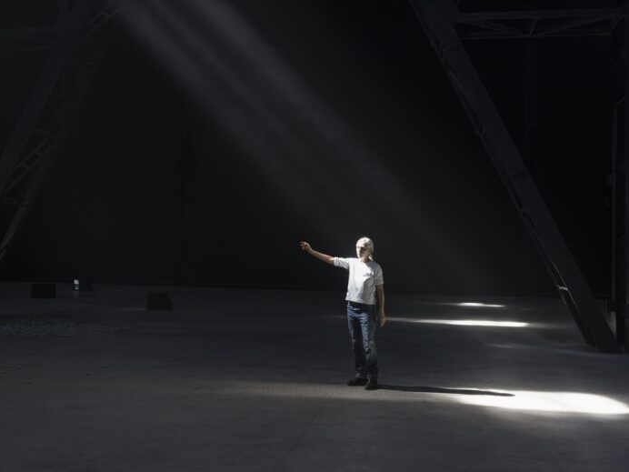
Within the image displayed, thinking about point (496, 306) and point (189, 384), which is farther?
point (496, 306)

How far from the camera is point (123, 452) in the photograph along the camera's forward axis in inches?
273

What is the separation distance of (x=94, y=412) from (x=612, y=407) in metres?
5.56

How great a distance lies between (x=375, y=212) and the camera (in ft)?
96.5

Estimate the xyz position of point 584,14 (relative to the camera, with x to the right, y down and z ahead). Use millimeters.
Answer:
(4675, -3847, 14326)

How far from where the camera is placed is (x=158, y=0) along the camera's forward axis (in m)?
31.7

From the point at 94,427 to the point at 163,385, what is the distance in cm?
246

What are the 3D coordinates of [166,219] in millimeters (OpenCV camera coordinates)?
(-5640, -625, 31625)

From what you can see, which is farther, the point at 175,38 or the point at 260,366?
the point at 175,38

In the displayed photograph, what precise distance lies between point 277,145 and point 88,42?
37.7 feet

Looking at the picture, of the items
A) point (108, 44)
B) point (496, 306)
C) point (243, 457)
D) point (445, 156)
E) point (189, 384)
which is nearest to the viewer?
point (243, 457)

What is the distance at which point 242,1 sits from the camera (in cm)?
3092

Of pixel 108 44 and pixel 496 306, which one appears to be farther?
pixel 496 306

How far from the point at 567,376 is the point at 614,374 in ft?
2.50

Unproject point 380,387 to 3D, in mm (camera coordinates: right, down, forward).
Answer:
(818, 1885, 10269)

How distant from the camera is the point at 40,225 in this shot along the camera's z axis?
33.5m

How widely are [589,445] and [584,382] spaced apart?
3686mm

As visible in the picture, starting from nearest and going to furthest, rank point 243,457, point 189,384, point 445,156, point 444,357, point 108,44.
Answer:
point 243,457, point 189,384, point 444,357, point 108,44, point 445,156

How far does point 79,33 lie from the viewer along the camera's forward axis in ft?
60.8

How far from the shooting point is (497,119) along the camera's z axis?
1385 cm

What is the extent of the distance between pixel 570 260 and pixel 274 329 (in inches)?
244

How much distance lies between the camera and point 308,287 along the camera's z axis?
30127 millimetres

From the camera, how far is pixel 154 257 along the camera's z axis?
3182cm
